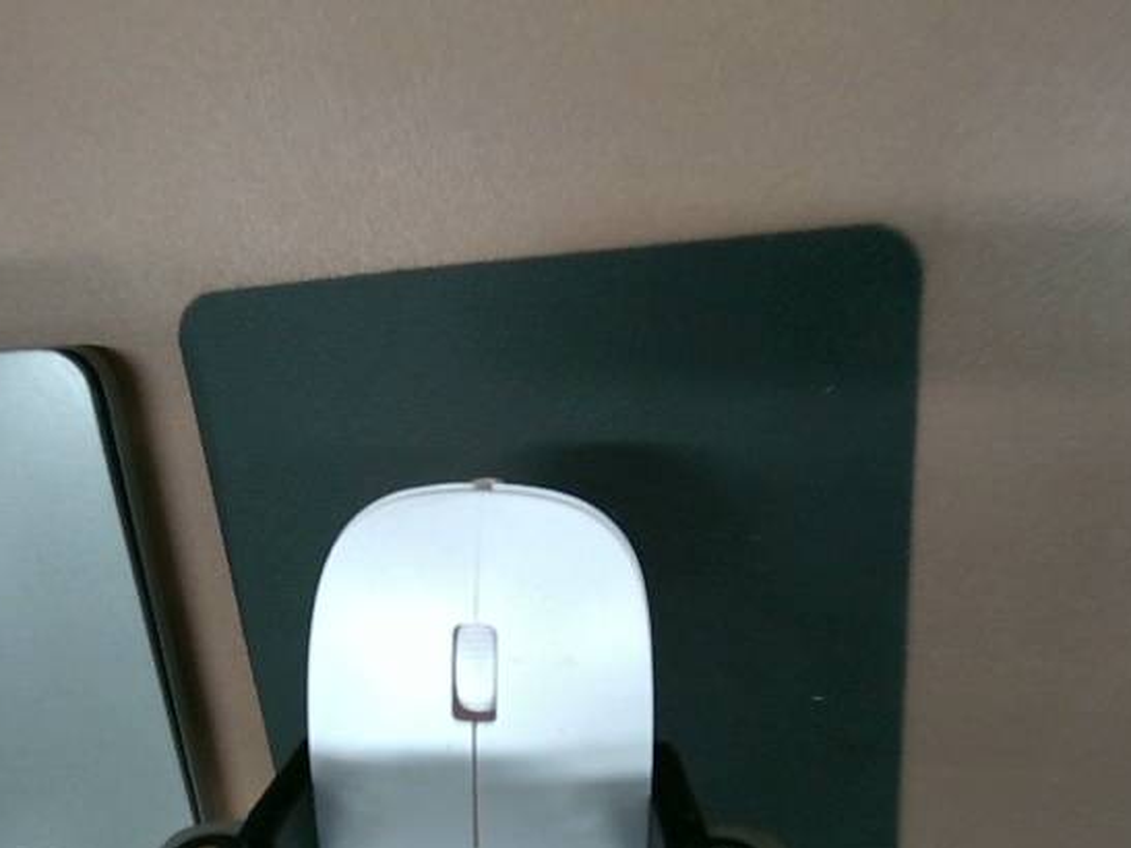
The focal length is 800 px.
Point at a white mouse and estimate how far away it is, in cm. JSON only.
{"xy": [480, 656], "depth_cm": 13.0}
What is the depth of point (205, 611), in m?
0.21
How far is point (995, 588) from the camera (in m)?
0.18
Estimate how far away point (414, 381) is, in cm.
18.4
